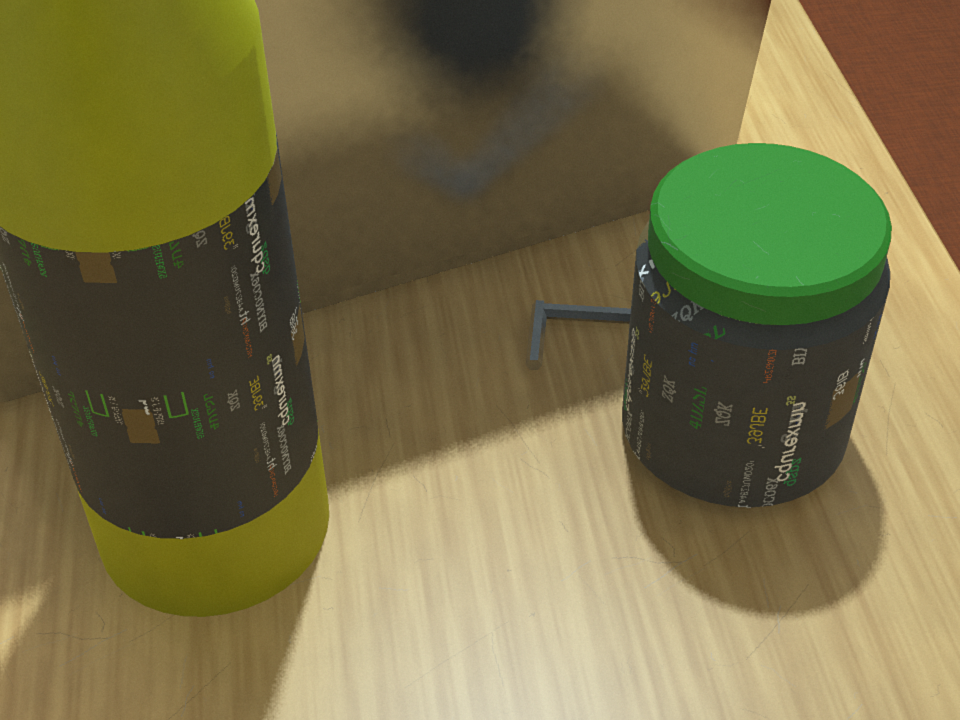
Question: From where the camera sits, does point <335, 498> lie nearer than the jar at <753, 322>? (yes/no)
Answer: no

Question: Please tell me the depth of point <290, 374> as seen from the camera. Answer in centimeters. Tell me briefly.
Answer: Looking through the camera, point <290, 374> is about 39 cm away.

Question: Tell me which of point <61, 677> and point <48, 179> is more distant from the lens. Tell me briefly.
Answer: Of point <61, 677> and point <48, 179>, the one sitting further away is point <61, 677>.

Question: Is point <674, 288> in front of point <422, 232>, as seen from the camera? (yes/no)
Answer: yes

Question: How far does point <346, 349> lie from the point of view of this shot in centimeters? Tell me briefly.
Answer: From where the picture was taken, point <346, 349> is about 51 cm away.

